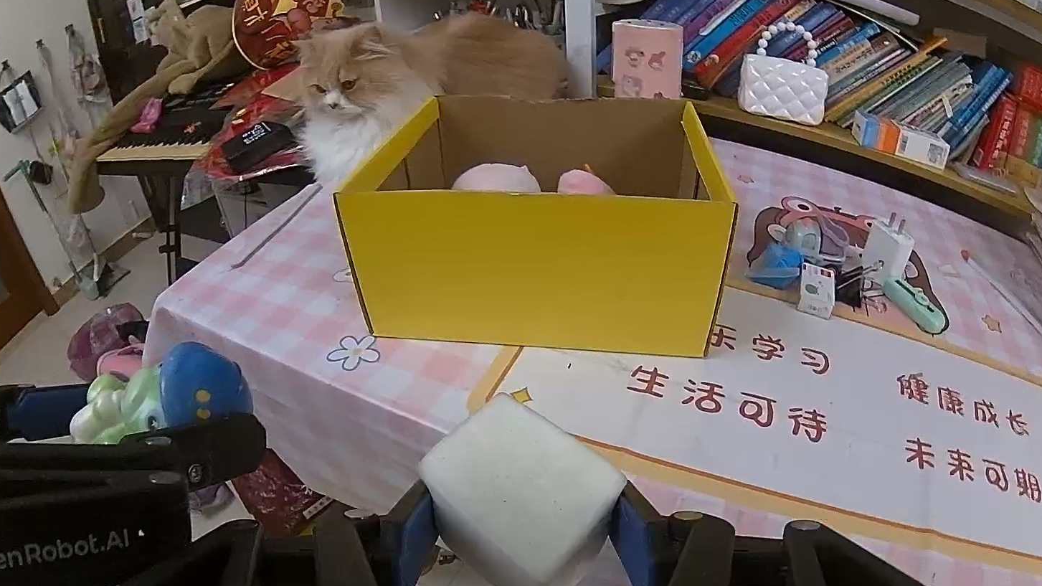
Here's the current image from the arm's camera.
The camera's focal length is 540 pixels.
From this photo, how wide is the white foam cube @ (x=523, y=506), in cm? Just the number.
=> 4.9
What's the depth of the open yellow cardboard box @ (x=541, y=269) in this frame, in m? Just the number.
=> 0.321
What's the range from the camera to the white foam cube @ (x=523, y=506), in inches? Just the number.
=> 4.9
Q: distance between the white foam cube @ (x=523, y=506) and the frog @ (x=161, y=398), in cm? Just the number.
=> 11.0
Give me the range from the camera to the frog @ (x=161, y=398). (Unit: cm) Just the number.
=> 13.3
